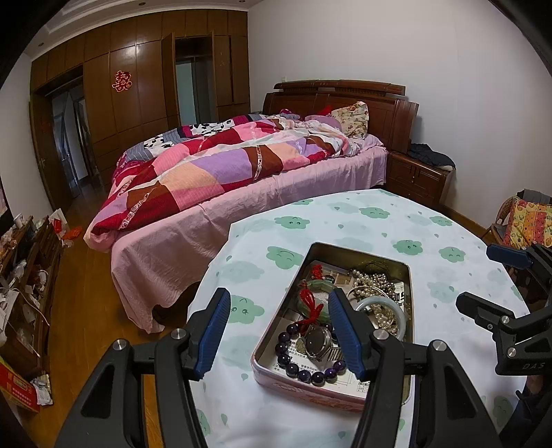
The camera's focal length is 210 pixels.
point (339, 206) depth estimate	0.46 m
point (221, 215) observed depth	0.82 m
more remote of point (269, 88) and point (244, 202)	Point (269, 88)
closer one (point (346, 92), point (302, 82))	Point (346, 92)
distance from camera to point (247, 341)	0.22 m
